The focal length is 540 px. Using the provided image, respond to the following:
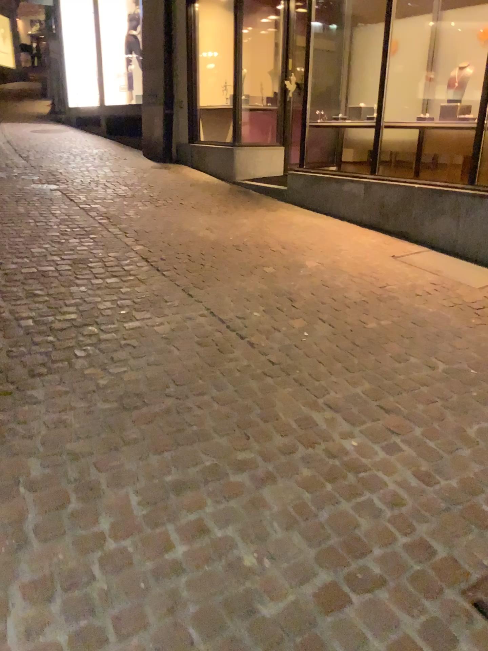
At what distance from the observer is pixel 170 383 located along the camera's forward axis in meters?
2.43

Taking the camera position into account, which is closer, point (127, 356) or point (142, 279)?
point (127, 356)

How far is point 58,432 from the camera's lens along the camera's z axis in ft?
6.70

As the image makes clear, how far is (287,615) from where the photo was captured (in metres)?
1.40

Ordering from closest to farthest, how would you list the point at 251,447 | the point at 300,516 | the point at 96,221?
the point at 300,516 → the point at 251,447 → the point at 96,221

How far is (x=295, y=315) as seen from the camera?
3.26 meters

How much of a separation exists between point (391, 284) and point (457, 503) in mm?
2200

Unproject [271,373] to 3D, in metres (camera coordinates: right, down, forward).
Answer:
(0.14, 0.27, 2.60)

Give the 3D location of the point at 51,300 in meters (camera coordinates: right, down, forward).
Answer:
(-1.14, -0.11, 3.19)

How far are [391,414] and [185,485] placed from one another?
3.22 feet

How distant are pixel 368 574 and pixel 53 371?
5.21 ft

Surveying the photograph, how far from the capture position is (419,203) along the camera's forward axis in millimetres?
4949

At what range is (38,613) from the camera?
136 cm

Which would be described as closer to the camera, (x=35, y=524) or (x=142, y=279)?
(x=35, y=524)

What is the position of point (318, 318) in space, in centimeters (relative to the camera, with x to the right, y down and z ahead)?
(45, 0, 324)

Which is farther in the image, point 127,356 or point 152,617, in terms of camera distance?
point 127,356

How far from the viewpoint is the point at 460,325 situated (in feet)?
10.6

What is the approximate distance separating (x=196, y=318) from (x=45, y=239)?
6.07 feet

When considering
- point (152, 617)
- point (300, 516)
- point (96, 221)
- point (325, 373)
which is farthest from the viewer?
point (96, 221)

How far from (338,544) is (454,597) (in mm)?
348

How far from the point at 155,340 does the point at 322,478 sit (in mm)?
1246

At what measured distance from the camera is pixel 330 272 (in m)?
4.03

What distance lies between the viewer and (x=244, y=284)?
3.68 metres
